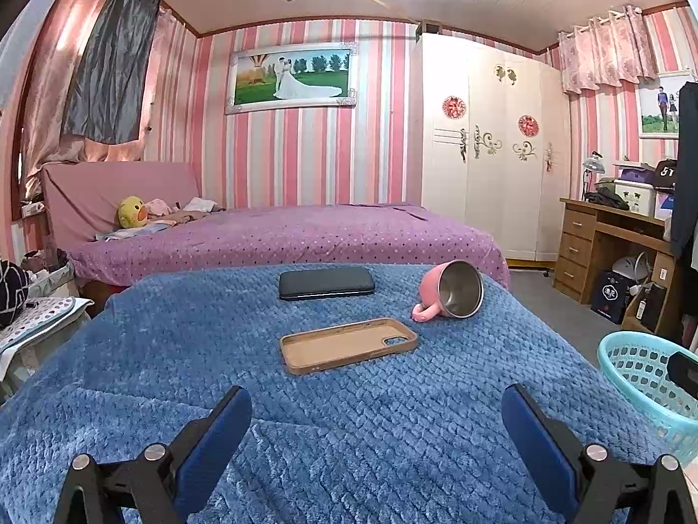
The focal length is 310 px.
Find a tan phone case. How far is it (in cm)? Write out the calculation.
Pixel: (347, 344)
Opposite edges: (282, 357), (414, 332)
Size in the image = √((414 − 282)² + (357 − 332)²) = 134 px
True size ≈ 15.5 cm
Depth = focal length × true size / size in the image = 310 × 15.5 / 134 = 35.9 cm
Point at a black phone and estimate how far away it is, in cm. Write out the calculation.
Pixel: (327, 284)
Opposite edges: (278, 286), (373, 279)
Size in the image = √((373 − 278)² + (286 − 279)²) = 95 px
True size ≈ 15.6 cm
Depth = focal length × true size / size in the image = 310 × 15.6 / 95 = 50.9 cm
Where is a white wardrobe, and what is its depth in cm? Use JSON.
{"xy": [493, 146], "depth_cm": 228.8}
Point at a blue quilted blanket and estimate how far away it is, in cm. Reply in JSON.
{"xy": [354, 434], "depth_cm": 21.9}
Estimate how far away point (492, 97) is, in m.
2.123
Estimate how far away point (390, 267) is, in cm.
58.7
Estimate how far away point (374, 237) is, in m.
1.133
